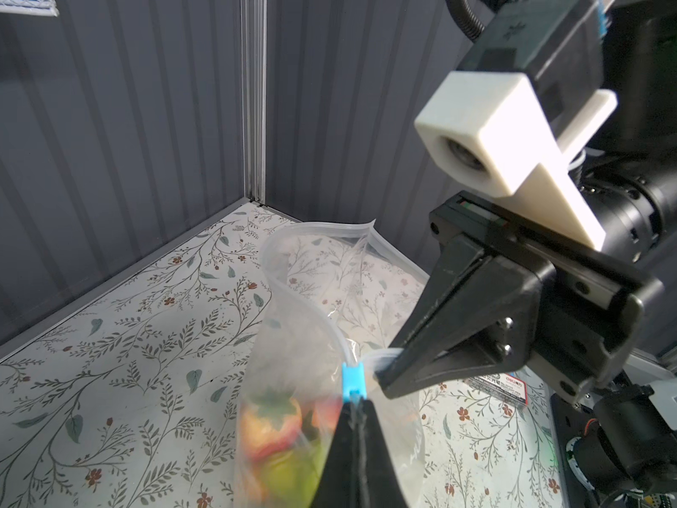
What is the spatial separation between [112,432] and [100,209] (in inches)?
11.75

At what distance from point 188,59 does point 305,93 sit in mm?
213

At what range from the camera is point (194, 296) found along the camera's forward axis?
49.1cm

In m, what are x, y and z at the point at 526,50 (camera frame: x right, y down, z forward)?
(0.049, -0.050, 0.072)

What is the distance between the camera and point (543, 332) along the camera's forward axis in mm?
135

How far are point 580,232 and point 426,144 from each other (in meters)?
0.071

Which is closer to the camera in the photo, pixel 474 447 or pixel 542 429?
pixel 474 447

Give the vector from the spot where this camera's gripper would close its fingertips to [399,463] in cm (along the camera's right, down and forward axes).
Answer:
(5.8, 14.9, 19.4)

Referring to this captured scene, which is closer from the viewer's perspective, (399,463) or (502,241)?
(502,241)

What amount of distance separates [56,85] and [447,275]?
0.488m

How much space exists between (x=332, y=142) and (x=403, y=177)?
0.172 m

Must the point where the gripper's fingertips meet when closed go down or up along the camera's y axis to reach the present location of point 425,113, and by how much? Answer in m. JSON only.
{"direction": "up", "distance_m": 0.094}

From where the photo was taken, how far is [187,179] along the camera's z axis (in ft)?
1.917

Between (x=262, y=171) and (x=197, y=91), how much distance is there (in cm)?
23.3

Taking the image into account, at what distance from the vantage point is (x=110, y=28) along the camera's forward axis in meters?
0.384

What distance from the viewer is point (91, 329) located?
42.1cm

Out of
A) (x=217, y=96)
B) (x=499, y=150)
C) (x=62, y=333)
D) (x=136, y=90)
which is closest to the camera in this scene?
(x=499, y=150)

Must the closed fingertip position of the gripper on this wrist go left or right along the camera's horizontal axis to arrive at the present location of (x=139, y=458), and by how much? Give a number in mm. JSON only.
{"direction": "left", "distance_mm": 221}

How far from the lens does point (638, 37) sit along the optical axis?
0.111m

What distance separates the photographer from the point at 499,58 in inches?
3.04

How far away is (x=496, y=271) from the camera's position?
0.121 metres

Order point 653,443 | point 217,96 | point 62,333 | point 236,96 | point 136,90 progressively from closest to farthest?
point 653,443, point 62,333, point 136,90, point 217,96, point 236,96

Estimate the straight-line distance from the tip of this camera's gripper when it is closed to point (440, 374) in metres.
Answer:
0.066

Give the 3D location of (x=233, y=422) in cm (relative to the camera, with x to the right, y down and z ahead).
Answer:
(-12.9, 19.6, 36.3)

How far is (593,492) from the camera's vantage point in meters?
0.351

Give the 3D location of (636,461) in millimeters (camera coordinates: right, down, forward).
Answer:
(328, 212, 291)
